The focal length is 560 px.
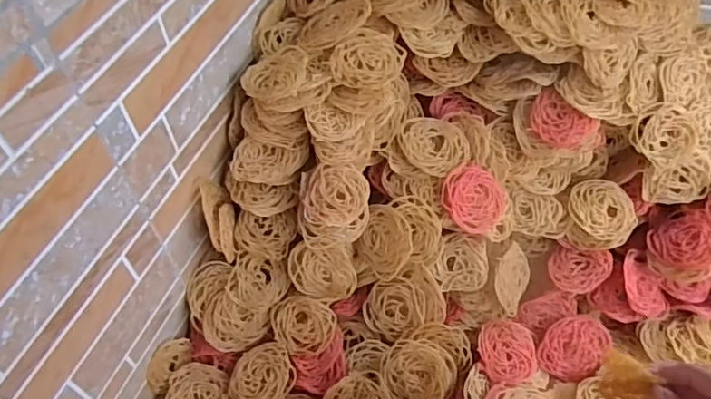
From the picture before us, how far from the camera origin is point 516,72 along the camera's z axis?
537mm

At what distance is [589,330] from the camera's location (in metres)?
0.542

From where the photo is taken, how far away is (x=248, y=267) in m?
0.530

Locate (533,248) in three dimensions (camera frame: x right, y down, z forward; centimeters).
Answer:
(18.5, 5.1, 58.3)

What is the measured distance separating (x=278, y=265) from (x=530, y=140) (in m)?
0.265

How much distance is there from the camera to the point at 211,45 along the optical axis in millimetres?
467

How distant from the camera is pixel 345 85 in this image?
19.21 inches

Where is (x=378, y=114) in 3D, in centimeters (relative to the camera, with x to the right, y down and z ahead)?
(2.1, -7.6, 50.1)

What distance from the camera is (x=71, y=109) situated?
0.343m

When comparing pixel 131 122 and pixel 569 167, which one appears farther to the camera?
pixel 569 167

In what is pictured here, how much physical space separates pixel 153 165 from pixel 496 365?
1.159 ft

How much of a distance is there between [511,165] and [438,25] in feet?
0.481

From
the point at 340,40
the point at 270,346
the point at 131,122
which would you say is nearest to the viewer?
the point at 131,122

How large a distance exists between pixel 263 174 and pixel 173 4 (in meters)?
0.163

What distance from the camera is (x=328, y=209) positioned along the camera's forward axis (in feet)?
1.627

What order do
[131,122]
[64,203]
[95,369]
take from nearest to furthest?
[64,203], [131,122], [95,369]

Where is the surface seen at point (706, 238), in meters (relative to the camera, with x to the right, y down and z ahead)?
(0.332, 0.037, 0.531)

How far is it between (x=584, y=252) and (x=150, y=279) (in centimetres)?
41.4

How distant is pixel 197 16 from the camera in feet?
1.439

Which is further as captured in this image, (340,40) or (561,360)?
(561,360)

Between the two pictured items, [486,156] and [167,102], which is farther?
[486,156]

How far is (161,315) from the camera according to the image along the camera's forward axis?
1.672ft

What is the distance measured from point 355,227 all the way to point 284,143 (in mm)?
99
